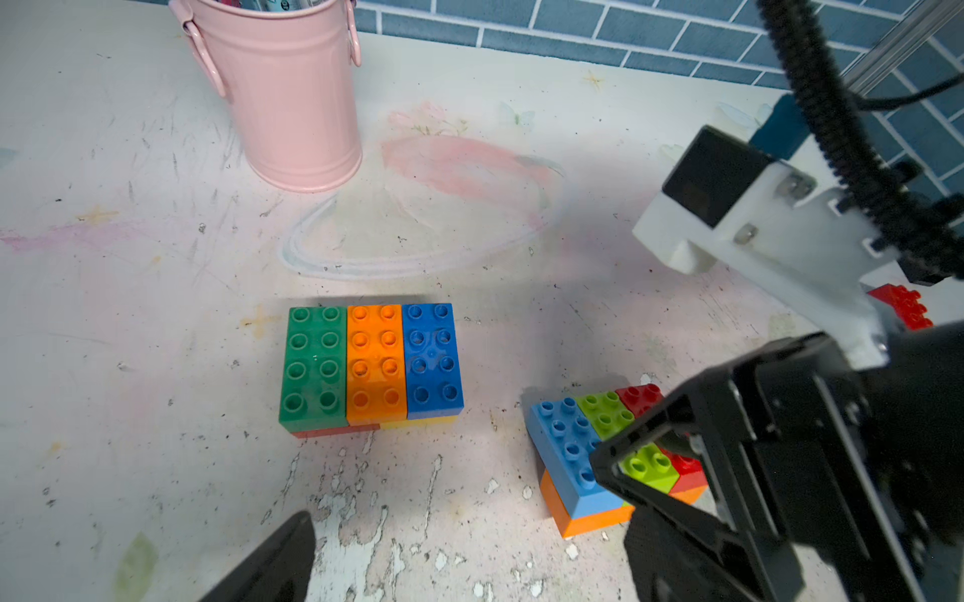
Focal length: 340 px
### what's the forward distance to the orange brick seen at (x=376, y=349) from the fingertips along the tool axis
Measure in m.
0.107 metres

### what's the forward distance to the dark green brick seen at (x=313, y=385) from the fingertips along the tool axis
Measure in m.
0.086 metres

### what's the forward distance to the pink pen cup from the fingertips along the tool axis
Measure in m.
0.181 metres

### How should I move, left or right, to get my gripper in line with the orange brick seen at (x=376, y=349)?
left

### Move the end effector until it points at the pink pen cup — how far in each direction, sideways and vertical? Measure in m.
left by 0.115 metres, up by 0.127 metres

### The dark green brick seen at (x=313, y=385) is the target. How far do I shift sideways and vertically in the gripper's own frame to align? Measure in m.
left by 0.085 metres, down by 0.023 metres

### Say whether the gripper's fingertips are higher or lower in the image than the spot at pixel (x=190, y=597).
higher

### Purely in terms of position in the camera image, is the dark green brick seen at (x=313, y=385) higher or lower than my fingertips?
higher

